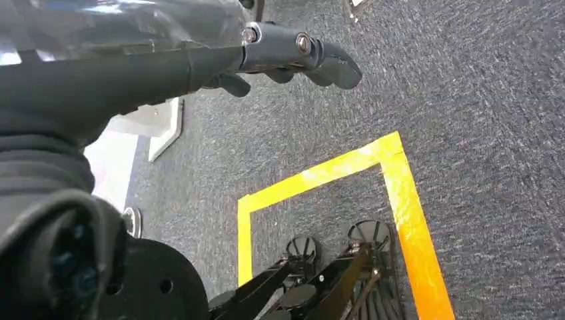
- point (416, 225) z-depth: 52.1 cm
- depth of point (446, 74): 54.8 cm
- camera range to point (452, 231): 47.9 cm
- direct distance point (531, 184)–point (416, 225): 18.3 cm
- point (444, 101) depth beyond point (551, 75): 10.3 cm
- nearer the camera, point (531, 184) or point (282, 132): Point (531, 184)
